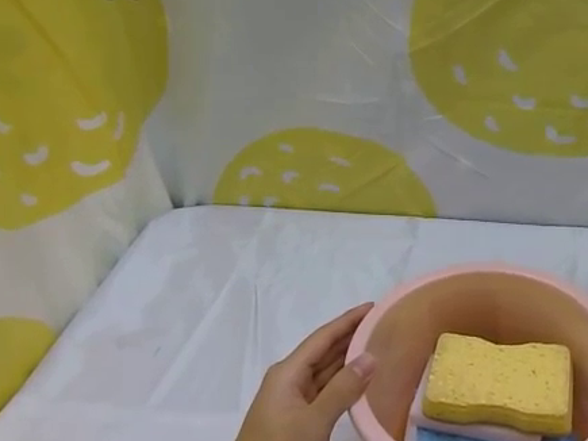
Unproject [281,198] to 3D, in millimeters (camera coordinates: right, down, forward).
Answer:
(-14, -32, 843)

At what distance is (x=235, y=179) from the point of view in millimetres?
850

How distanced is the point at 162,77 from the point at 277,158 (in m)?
0.164

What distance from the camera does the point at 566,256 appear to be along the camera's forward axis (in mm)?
692

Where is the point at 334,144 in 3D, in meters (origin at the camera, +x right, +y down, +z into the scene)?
(0.045, -0.097, 0.756)

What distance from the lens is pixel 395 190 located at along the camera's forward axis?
779mm

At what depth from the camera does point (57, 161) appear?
71.9cm

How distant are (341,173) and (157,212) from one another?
23.8cm

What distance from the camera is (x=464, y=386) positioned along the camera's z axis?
47.7 centimetres

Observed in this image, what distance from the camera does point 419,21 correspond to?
0.612 meters

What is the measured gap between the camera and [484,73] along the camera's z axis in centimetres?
63.6

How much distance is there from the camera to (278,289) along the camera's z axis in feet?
2.453

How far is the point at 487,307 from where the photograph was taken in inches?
20.76

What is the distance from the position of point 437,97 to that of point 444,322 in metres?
0.283

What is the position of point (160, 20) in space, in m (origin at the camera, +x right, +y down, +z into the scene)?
(-0.145, -0.245, 0.737)

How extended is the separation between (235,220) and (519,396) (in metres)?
0.474

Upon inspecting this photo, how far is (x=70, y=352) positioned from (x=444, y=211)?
0.417 m
